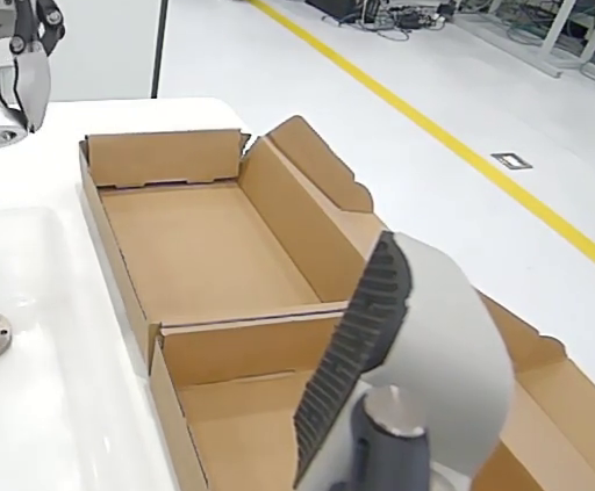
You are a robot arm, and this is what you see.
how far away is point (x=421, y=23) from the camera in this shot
4.082 metres
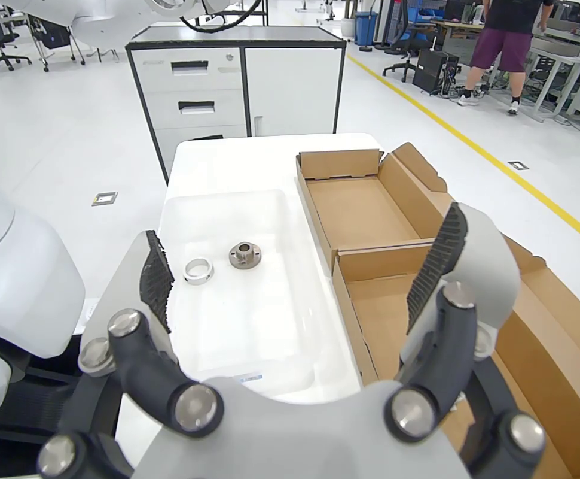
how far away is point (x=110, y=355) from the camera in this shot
0.080 metres
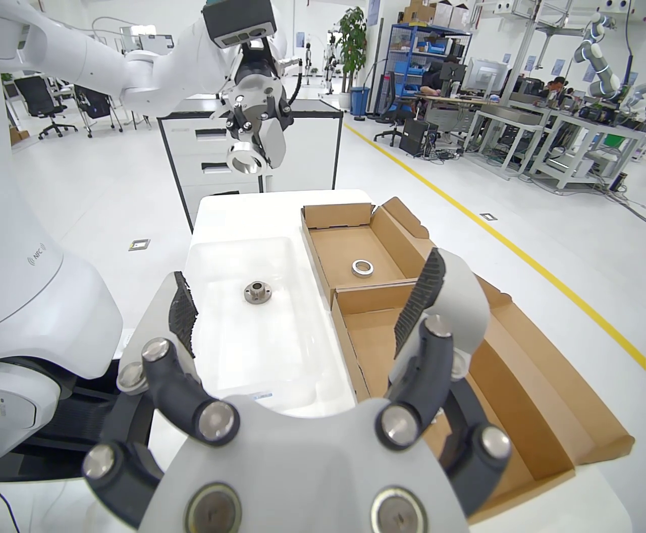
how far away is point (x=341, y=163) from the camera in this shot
3.211 metres
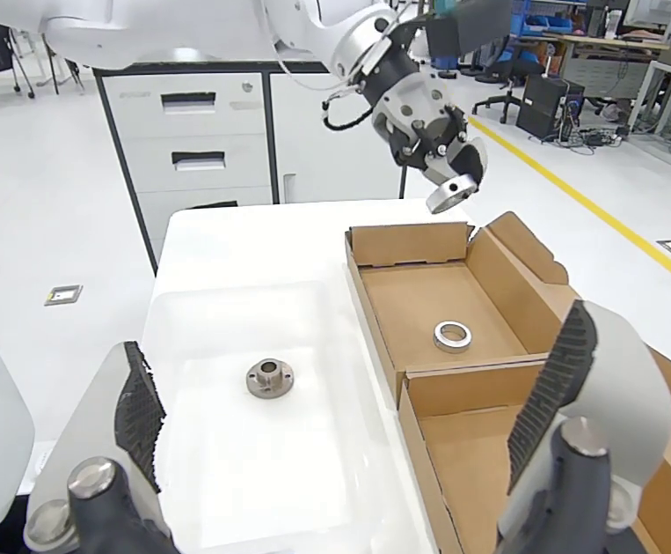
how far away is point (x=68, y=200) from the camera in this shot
2.357 metres
